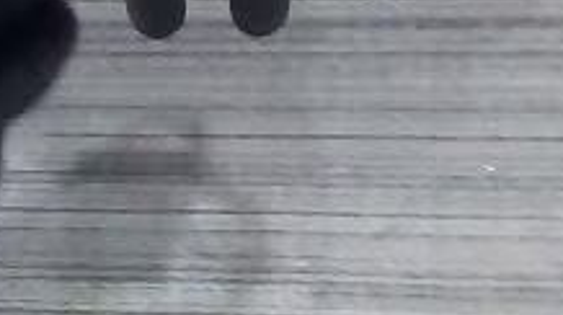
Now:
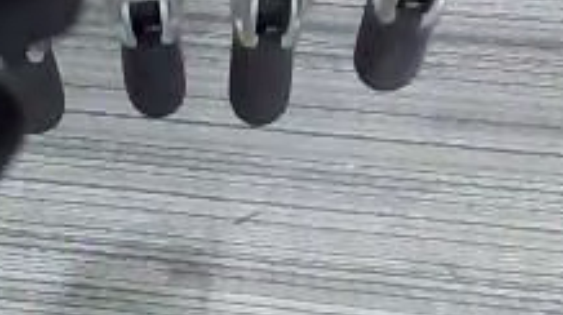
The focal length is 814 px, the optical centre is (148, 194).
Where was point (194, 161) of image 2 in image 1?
[324, 177]
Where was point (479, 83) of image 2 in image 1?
out of view
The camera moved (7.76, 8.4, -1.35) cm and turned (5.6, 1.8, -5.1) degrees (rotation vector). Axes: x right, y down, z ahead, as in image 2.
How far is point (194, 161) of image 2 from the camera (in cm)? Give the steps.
In image 1: (324, 177)
Lens distortion: small
Corrected for the turn = (324, 177) rotated by (-5.6, -1.8, 5.1) degrees = (295, 271)
Parallax in y = 271 - 161 = 110 px
Pixels from centre = 271 - 194 = 77 px
Depth = (focal length * move down - pixels from centre * move ahead) / parallax = (814 * 8.4 - 77 * (-1.35)) / 110 = (6837.6 - (-103.95)) / 110 = 6941.55 / 110 = 63.1 cm
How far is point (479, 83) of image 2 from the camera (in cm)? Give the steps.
In image 1: out of view, so can't triangulate
Depth by eye: about 63.6 cm
